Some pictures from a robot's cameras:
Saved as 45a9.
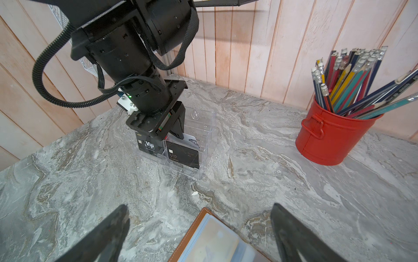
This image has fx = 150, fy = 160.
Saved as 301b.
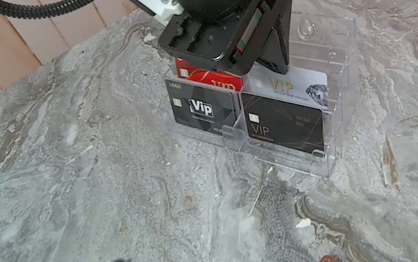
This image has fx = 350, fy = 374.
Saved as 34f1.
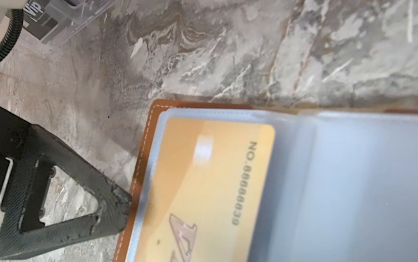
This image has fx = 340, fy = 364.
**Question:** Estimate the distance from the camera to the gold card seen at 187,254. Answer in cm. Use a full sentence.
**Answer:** The distance from the camera to the gold card seen at 187,254 is 11.9 centimeters.

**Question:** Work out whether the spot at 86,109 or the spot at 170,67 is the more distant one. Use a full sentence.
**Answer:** Checking the spot at 86,109 against the spot at 170,67, the farther from the camera turns out to be the spot at 86,109.

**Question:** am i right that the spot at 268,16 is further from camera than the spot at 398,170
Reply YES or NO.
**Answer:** YES

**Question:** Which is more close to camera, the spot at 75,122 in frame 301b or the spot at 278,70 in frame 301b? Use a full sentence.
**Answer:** The spot at 75,122 in frame 301b and the spot at 278,70 in frame 301b differ in depth, and the closer of them is the spot at 278,70 in frame 301b.

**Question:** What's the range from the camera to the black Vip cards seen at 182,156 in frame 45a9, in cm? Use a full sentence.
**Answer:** The range from the camera to the black Vip cards seen at 182,156 in frame 45a9 is 33.8 centimeters.

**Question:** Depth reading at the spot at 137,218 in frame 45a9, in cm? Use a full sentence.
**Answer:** The estimated depth of the spot at 137,218 in frame 45a9 from the camera is 27.9 centimeters.

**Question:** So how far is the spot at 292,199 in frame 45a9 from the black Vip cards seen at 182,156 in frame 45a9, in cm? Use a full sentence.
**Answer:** The Euclidean distance from the spot at 292,199 in frame 45a9 to the black Vip cards seen at 182,156 in frame 45a9 measures 23.1 centimeters.

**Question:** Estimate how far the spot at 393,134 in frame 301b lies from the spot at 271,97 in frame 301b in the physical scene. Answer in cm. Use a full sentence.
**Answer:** From the spot at 271,97 in frame 301b to the spot at 393,134 in frame 301b it is 12.6 centimeters.

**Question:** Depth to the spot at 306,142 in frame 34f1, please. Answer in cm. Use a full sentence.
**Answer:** The distance between the camera and the spot at 306,142 in frame 34f1 comes out to 10.7 centimeters.

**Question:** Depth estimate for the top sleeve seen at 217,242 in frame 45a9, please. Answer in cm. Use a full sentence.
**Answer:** The top sleeve seen at 217,242 in frame 45a9 is at a depth of 22.8 centimeters.

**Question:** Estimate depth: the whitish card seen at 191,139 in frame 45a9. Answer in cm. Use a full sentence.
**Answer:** The camera is separated from the whitish card seen at 191,139 in frame 45a9 by 30.1 centimeters.

